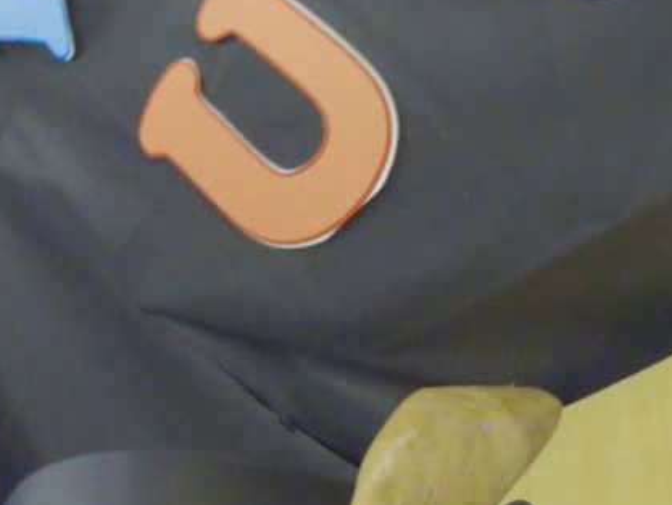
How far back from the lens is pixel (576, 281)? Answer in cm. 50.6
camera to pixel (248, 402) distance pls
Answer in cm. 88.0
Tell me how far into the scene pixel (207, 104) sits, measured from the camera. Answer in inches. 22.7
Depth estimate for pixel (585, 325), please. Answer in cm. 53.6
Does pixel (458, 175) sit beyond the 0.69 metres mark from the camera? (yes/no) No
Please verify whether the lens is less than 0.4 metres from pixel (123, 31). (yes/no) No
